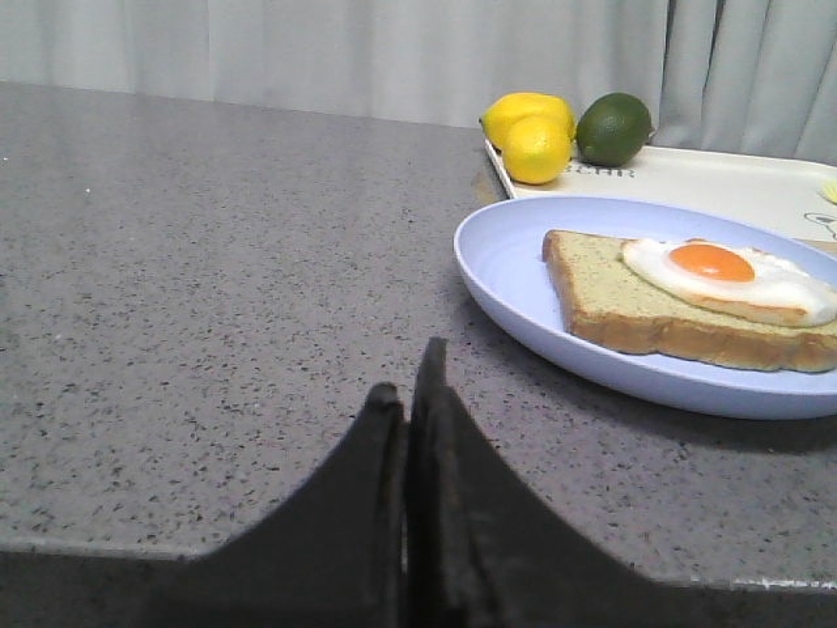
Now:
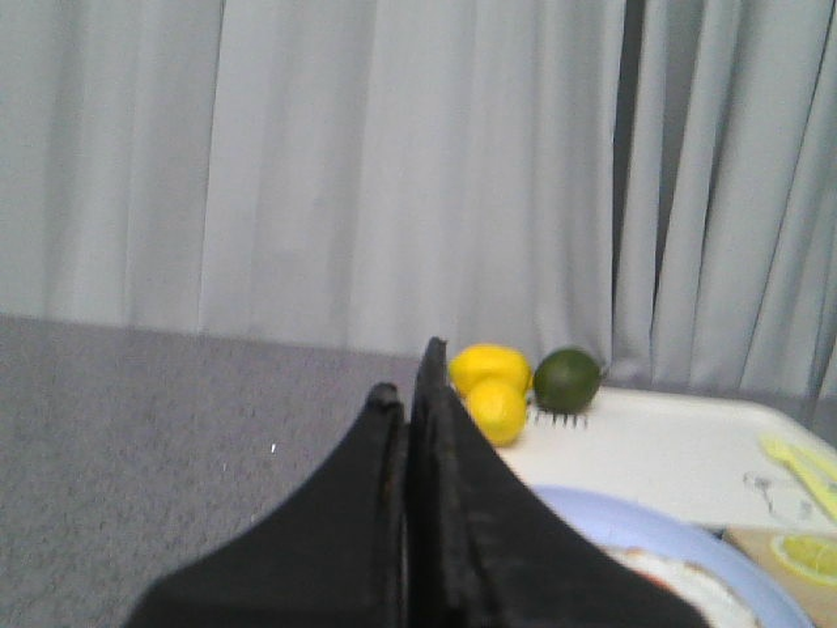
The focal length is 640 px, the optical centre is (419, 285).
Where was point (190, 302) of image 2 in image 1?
[200, 65]
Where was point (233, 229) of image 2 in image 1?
out of view
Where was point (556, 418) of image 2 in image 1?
[599, 170]
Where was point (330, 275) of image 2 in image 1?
[349, 30]
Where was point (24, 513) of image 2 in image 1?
[39, 217]
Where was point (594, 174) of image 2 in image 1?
out of view
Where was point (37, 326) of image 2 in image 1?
[41, 92]
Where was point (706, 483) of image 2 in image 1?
[765, 217]
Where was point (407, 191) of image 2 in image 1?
out of view
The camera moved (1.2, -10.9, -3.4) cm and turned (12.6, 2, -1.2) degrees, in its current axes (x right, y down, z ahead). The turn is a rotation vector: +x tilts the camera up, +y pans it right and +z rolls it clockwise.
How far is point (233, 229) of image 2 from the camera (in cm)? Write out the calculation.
Same point in image 1: out of view, so can't triangulate
Estimated depth: about 76.6 cm
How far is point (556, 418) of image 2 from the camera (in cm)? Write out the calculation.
Same point in image 1: (599, 170)
Lens distortion: small
With the camera's turn undone = (599, 170) rotated by (-12.6, -2, 1.2) degrees = (574, 316)
Shift in y = 316 - 418 = -102 px
Pixels from centre = 316 - 285 = 31 px
Depth = (focal length * move down - pixels from centre * move ahead) / shift = (640 * (-10.9) - 31 * (-3.4)) / (-102) = (-6976 - (-105.4)) / (-102) = -6870.6 / (-102) = 67.4 cm
